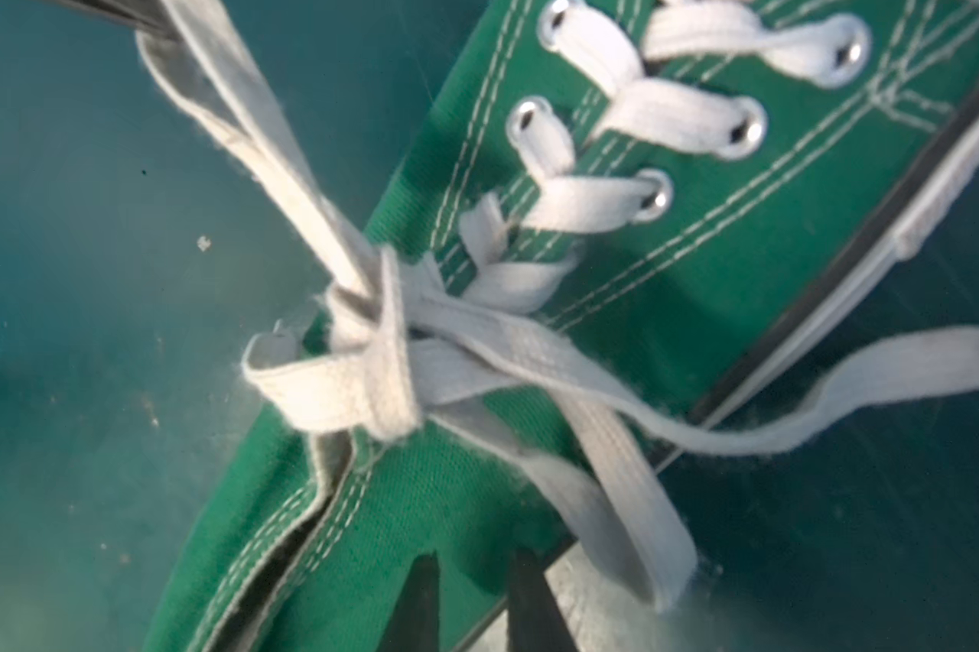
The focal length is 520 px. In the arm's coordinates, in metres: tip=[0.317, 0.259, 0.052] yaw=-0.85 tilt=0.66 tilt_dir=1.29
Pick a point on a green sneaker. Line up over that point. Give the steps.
Green sneaker: at (747, 68)
Spot straight below the gripper: (466, 565)
Gap right in the picture ~ 0.049 m
Gap up in the picture ~ 0.080 m
Picture right, in the arm's axes = (cos(yaw), sin(yaw)) = (cos(-0.85), sin(-0.85)) = (0.660, -0.751)
Picture up, in the arm's axes = (-sin(yaw), cos(yaw)) = (0.751, 0.660)
Move = gap right * picture right + gap up * picture up = 0.049 * (0.660, -0.751) + 0.080 * (0.751, 0.660) = (0.092, 0.016) m
Goal = tip + move = (0.317, 0.259) + (0.092, 0.016) = (0.409, 0.275) m
Length of the move = sqrt(0.092**2 + 0.016**2) = 0.093 m
Already lined up (within 0.02 m)? 0.093 >= 0.02, so no
